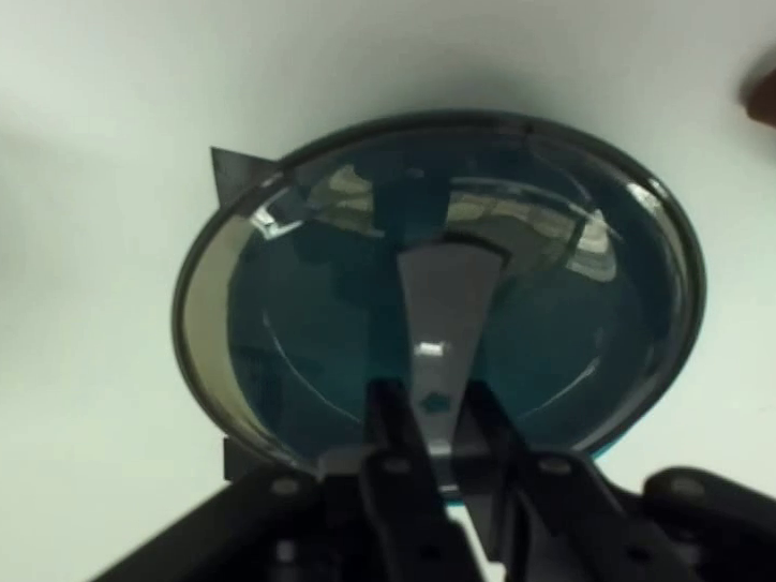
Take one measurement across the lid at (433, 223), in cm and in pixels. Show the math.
True size ≈ 6.2 cm
Edge pixels: (427, 114), (445, 414)
Size in pixels = √((445 − 427)² + (414 − 114)²) = 301 px
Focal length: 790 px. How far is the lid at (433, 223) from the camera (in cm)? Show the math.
Distance from the camera = focal length × true size ÷ size in pixels = 790 × 6.2 ÷ 301 = 16.3 cm
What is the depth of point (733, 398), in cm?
23.4
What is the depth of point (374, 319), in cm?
18.2
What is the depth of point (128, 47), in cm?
20.4
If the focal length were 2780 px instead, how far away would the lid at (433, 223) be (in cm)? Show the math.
Distance from the camera = focal length × true size ÷ size in pixels = 2780 × 6.2 ÷ 301 = 57.3 cm
